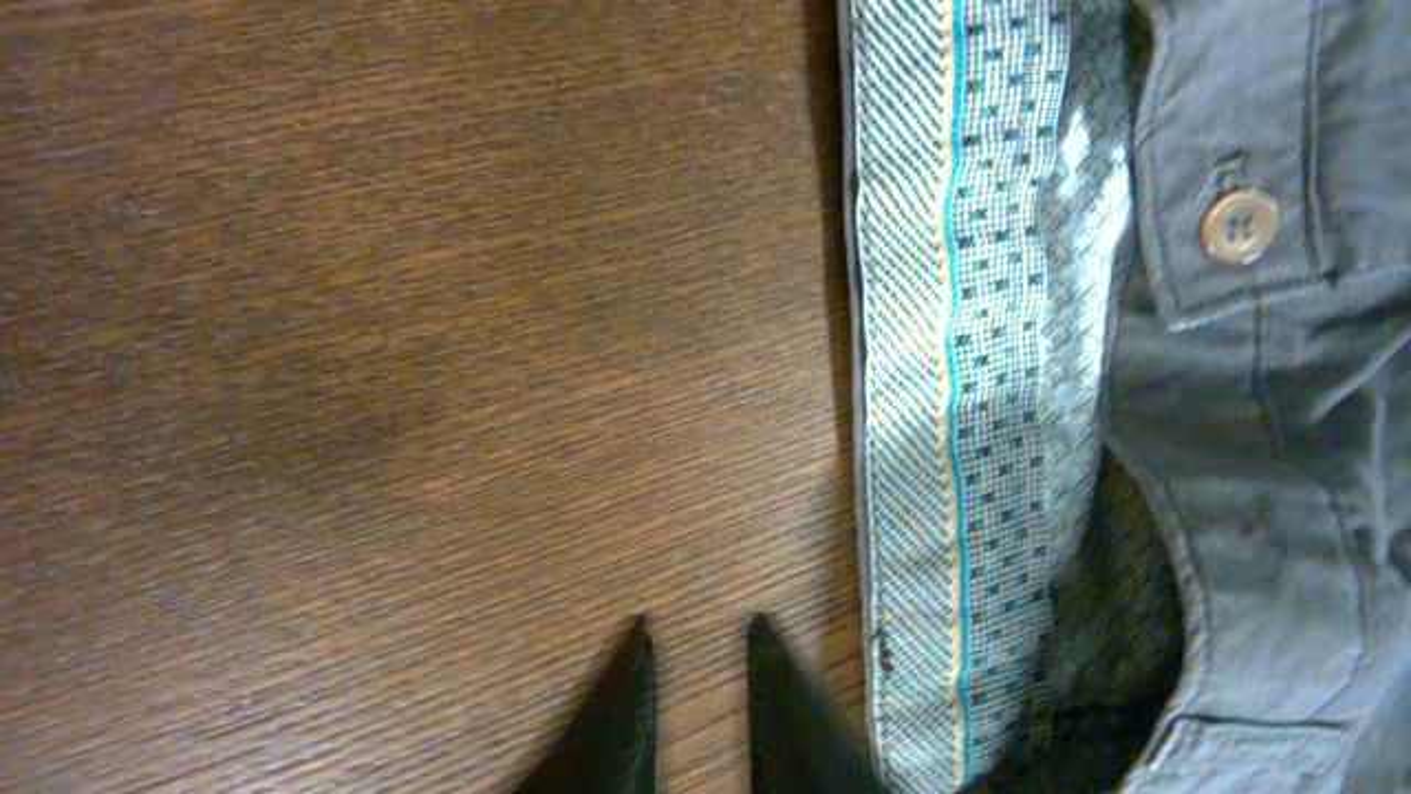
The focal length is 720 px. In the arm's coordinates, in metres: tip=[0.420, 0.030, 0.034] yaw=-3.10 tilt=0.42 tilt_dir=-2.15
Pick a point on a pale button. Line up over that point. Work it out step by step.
Pale button: at (1242, 219)
Going straight down, the gripper lands at: (644, 546)
Error right in the image ≈ 0.127 m
Error up in the image ≈ 0.066 m
Image right, in the arm's axes = (cos(yaw), sin(yaw)) = (cos(-3.10), sin(-3.10)) = (-0.999, -0.042)
Image up, in the arm's axes = (-sin(yaw), cos(yaw)) = (0.042, -0.999)
Move = error right × image right + error up × image up = 0.127 × (-0.999, -0.042) + 0.066 × (0.042, -0.999) = (-0.124, -0.071) m
Target = tip + move = (0.420, 0.030) + (-0.124, -0.071) = (0.296, -0.041) m
Distance to move = √((-0.124)² + (-0.071)²) = 0.143 m
Lined up before moving (within 0.02 m)? 0.143 ≥ 0.02, so no
